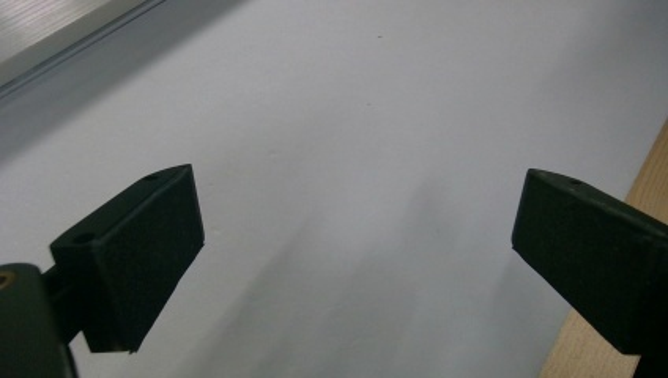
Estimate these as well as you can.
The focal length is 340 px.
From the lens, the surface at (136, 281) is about 71 mm away.
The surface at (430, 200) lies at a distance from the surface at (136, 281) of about 111 mm.
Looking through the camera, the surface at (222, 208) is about 144 mm away.
